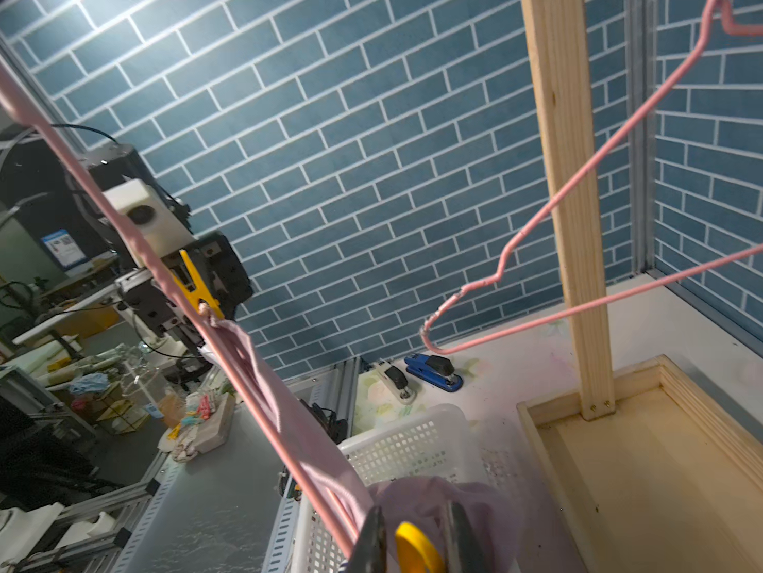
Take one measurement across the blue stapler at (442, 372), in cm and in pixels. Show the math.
Physical span ≈ 13.5 cm
Edges: (407, 356), (463, 382)
Span in the image = √((463 − 407)² + (382 − 356)²) = 62 px
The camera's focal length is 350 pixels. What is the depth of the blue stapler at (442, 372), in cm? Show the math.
Distance from the camera = focal length × physical span / span in the image = 350 × 13.5 / 62 = 76.2 cm
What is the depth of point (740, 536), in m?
0.39
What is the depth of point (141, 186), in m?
0.28
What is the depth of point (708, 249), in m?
0.62
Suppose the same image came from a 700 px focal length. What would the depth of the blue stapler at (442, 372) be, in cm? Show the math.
Distance from the camera = focal length × physical span / span in the image = 700 × 13.5 / 62 = 152.4 cm
